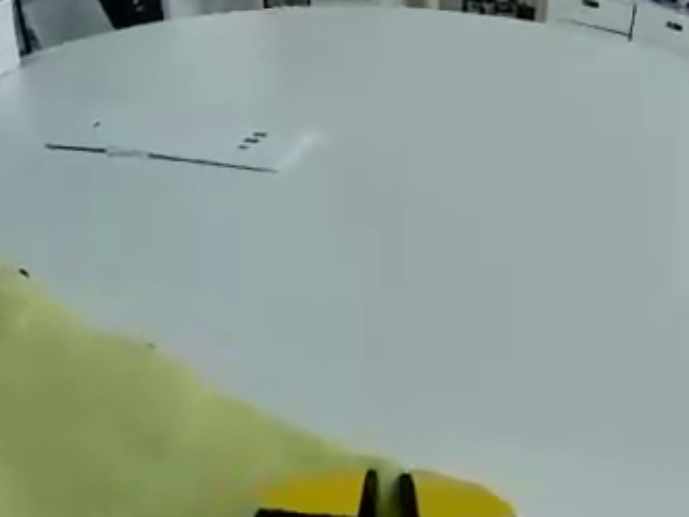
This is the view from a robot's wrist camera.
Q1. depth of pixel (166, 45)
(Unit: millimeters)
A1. 651 mm

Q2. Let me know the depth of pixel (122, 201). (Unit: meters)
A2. 0.260 m

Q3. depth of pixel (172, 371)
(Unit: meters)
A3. 0.154 m

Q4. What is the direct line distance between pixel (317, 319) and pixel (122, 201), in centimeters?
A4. 17.0 cm

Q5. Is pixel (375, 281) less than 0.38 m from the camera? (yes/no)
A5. yes

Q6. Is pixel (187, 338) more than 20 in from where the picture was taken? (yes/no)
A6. no

